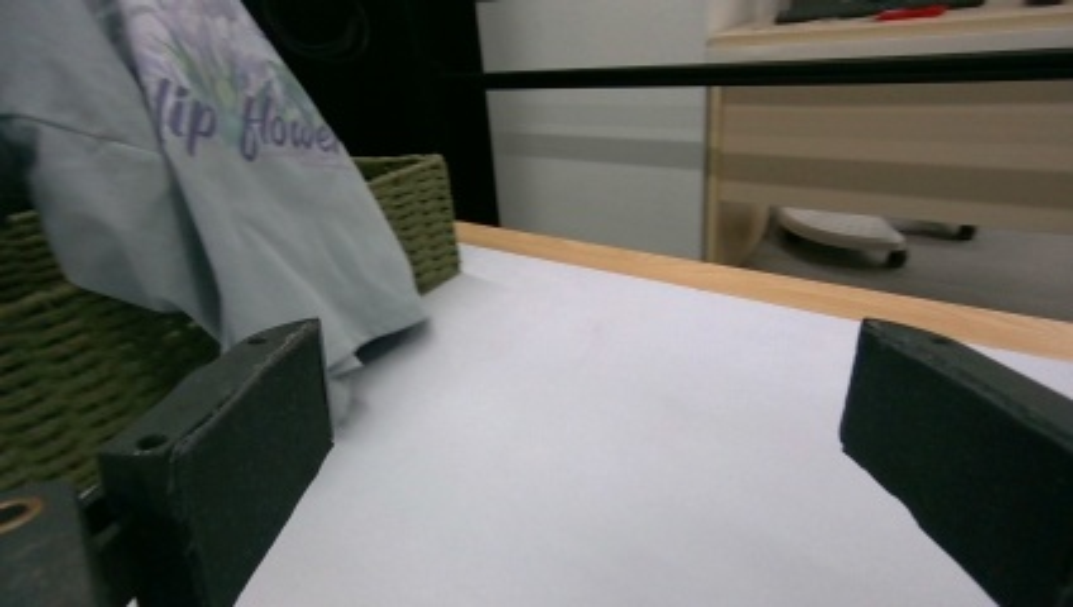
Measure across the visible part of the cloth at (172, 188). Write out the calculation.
Physical span: about 18.1 cm
Edge pixels: (59, 258), (312, 104)
Span in pixels = sqrt((312 - 59)^2 + (258 - 104)^2) = 296 px
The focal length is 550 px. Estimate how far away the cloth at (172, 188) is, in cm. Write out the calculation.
Depth = focal length * physical span / span in pixels = 550 * 18.1 / 296 = 33.6 cm
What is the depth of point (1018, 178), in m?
1.114
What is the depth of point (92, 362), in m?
0.324
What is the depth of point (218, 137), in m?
0.336
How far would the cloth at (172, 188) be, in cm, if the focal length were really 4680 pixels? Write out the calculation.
Depth = focal length * physical span / span in pixels = 4680 * 18.1 / 296 = 286.2 cm
